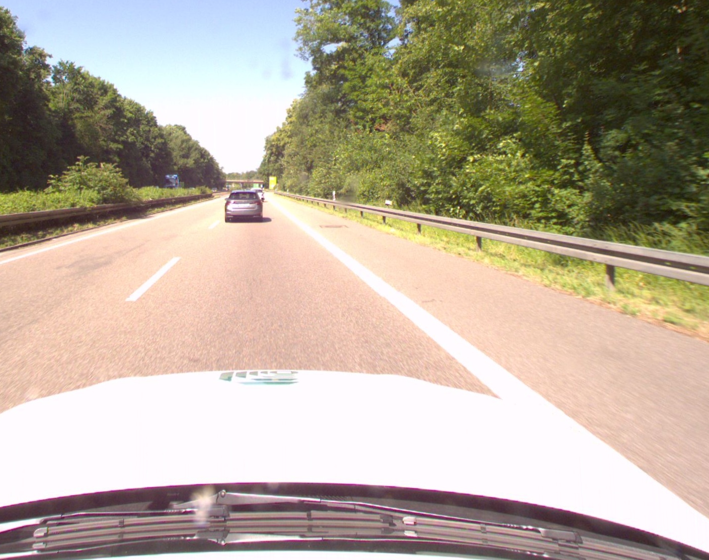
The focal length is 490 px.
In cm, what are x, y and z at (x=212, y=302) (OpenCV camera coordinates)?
(-194, 31, 652)

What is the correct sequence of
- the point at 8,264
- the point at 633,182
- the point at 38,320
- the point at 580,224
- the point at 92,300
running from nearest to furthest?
1. the point at 38,320
2. the point at 92,300
3. the point at 8,264
4. the point at 633,182
5. the point at 580,224

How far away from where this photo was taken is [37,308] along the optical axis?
581cm

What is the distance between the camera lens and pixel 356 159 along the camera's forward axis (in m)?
33.5

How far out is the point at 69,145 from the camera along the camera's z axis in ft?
181

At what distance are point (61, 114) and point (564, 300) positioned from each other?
6307 centimetres

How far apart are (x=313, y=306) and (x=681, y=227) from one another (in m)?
6.48

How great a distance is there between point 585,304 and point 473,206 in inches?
349

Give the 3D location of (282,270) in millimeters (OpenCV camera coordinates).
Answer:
(-1380, -165, 9128)

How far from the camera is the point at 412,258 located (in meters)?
10.9

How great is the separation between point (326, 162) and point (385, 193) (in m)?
18.4

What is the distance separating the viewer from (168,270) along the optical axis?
8654 millimetres

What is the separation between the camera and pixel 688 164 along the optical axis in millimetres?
9271

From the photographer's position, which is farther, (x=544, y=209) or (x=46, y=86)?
(x=46, y=86)

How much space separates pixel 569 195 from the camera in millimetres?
11146

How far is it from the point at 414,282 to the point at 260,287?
2.45m

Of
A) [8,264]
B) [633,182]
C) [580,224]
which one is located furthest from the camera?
[580,224]

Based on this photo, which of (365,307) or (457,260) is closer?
(365,307)

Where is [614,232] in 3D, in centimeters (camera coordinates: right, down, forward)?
(419, -87, 920)

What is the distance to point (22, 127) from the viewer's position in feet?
146

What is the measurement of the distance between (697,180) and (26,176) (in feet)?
171

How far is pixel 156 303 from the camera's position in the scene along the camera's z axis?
6.30m

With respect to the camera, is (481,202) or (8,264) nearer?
(8,264)
